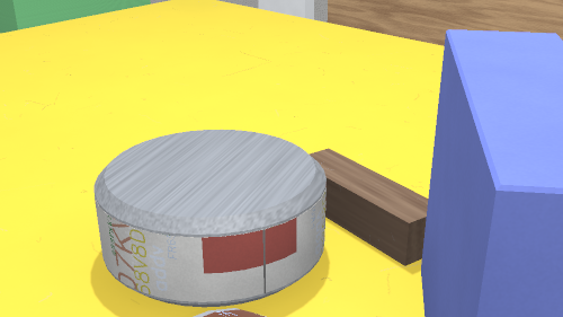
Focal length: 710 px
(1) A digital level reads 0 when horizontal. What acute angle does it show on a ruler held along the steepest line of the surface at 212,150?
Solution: 0 deg
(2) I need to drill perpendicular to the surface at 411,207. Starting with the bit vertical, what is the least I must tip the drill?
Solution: 0 deg
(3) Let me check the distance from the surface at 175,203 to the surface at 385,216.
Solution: 81 mm
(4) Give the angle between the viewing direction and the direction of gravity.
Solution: 66 deg
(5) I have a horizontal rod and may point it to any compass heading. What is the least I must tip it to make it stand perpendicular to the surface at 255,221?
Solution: 45 deg
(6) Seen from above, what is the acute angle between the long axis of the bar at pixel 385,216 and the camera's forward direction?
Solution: 36 deg
